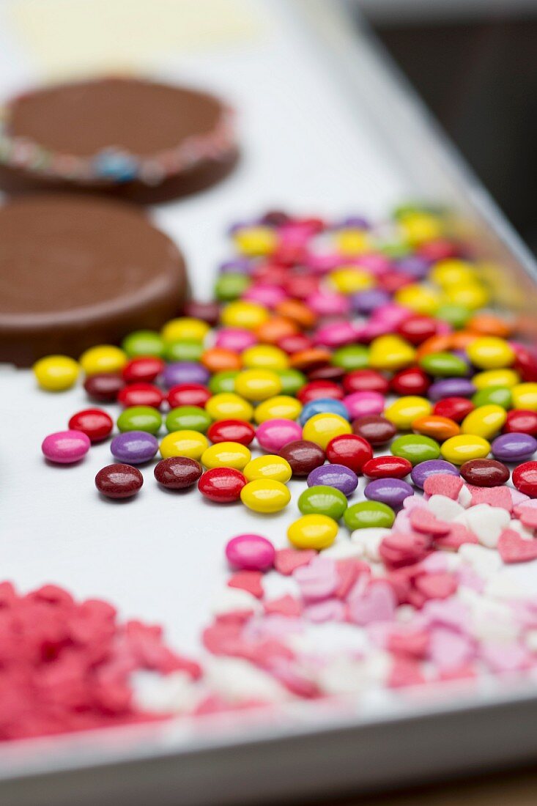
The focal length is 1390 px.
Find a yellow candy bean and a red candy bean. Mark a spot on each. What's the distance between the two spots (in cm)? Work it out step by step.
Yellow candy bean: at (490, 353), depth ~ 30.2 cm
Red candy bean: at (387, 467), depth ~ 26.9 cm
Offset in the image plane ~ 3.4 cm
Depth offset = 30.2 - 26.9 = 3.3 cm
Distance = sqrt(offset in the image plane**2 + depth offset**2) = sqrt(3.4**2 + 3.3**2) = 4.7 cm
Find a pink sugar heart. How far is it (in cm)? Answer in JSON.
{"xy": [404, 548], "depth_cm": 24.7}
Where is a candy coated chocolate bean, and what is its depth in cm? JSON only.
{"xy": [485, 472], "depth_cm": 26.8}
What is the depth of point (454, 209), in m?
0.36
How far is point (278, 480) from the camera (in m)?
0.27
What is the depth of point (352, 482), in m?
0.27
